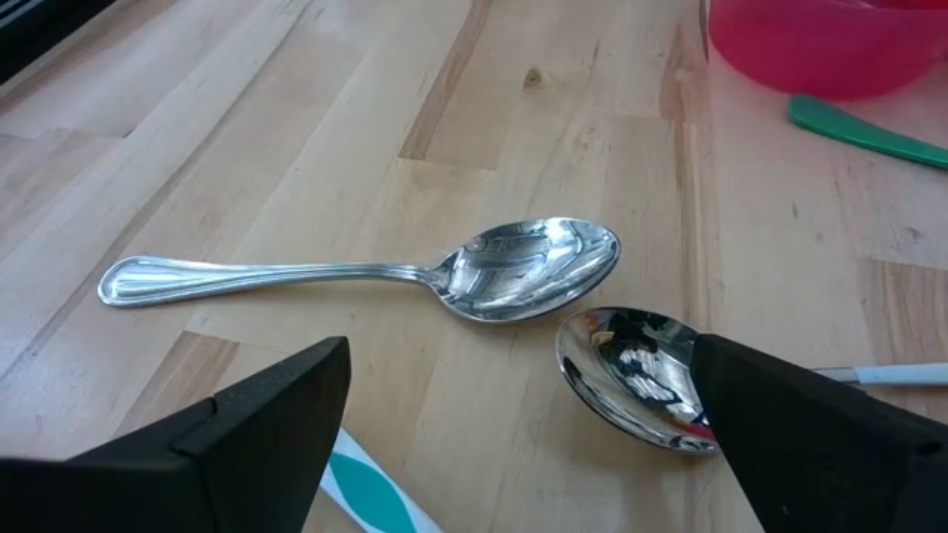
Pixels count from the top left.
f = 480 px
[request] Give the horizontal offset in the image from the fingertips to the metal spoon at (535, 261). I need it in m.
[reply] 0.008 m right.
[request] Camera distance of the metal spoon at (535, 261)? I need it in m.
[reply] It's roughly 0.152 m from the lens.
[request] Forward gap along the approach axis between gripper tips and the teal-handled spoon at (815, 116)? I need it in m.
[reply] That'd be 0.121 m.
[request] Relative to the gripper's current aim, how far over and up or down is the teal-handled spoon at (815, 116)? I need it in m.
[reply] The move is 0.136 m right and 0.048 m up.
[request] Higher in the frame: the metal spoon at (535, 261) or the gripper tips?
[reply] The metal spoon at (535, 261) is higher in the frame.
